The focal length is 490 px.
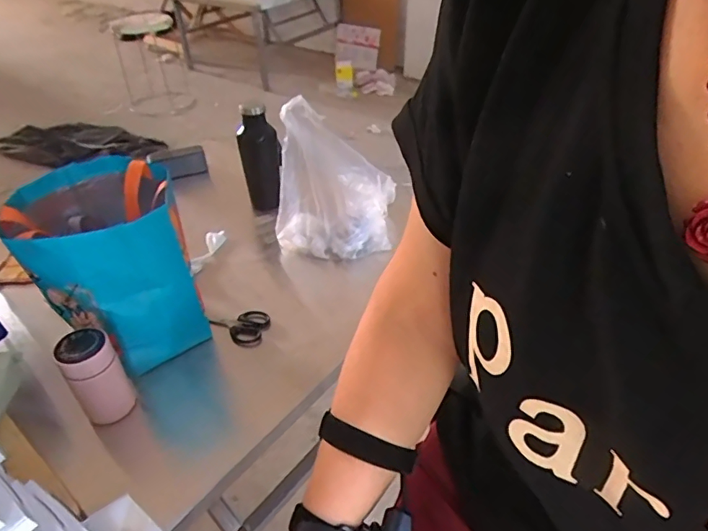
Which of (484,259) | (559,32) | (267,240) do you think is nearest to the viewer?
(559,32)

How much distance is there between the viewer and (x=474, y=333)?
306mm

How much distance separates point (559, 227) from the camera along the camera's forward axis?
23.4 centimetres

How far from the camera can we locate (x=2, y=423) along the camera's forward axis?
57.4 cm

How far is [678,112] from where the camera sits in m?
0.185

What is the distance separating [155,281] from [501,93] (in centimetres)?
54.3

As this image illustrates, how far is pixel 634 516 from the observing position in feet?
0.840

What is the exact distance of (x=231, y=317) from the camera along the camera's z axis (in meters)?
0.803

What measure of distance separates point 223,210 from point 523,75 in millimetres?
1069

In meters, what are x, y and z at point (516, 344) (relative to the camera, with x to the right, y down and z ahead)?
(0.087, 0.042, 0.268)

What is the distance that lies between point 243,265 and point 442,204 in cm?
68.1

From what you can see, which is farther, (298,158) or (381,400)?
(298,158)

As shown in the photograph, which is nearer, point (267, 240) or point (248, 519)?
point (248, 519)

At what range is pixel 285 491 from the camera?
832 millimetres

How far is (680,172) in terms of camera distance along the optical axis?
189mm

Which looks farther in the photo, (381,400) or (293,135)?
(293,135)

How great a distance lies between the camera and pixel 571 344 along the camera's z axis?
245 millimetres

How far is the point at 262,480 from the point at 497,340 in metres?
0.653

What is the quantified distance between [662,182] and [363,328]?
24.7cm

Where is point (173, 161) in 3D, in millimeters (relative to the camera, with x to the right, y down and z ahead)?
(-440, -254, 1193)

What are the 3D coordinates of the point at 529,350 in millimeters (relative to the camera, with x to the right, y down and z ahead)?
(93, 45, 264)

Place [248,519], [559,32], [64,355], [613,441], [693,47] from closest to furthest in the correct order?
[693,47] < [559,32] < [613,441] < [64,355] < [248,519]

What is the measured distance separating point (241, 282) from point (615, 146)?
75.3 cm
